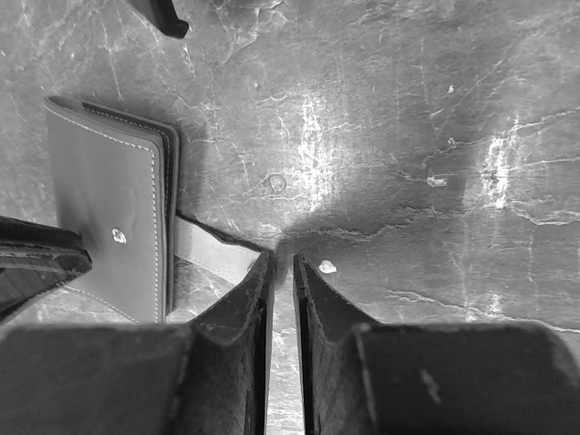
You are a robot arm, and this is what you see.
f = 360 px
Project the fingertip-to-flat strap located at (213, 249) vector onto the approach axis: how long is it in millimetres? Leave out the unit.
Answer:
14
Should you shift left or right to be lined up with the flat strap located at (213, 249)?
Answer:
left
